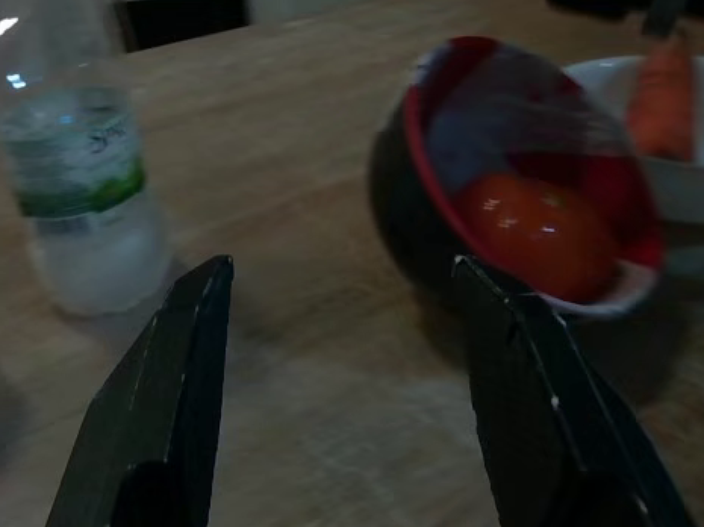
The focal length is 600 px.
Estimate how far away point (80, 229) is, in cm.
25.6
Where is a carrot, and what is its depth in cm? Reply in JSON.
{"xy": [665, 91], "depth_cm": 32.4}
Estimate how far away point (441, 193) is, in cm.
20.7
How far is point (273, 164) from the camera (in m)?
0.399
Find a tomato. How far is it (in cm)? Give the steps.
Pixel: (536, 230)
Edge pixels: (465, 188), (616, 276)
Size in the image = sqrt((616 - 465)**2 + (276 - 188)**2) = 175 px
Actual size ~ 6.8 cm
Distance from the camera = focal length * actual size / size in the image = 600 * 6.8 / 175 = 23.3 cm
